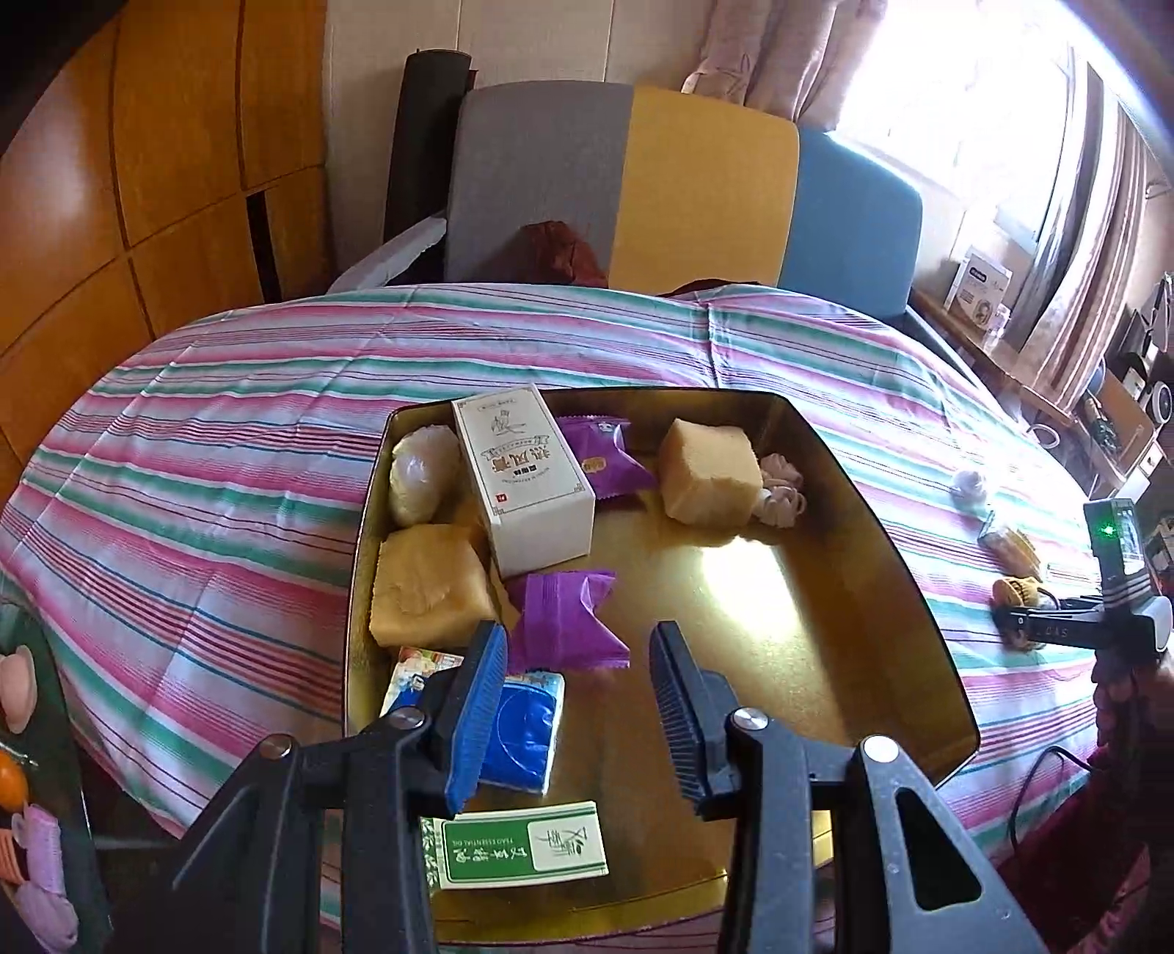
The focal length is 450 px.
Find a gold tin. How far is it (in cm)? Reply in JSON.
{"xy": [904, 582], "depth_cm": 19.9}
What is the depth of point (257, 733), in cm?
16.7
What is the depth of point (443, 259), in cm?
88.7
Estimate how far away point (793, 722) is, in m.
0.20
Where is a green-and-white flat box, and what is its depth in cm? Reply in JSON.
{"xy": [521, 845], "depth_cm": 13.0}
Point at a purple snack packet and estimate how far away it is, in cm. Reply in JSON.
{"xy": [566, 618], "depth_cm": 18.8}
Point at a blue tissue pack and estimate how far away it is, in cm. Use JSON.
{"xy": [524, 735], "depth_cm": 16.4}
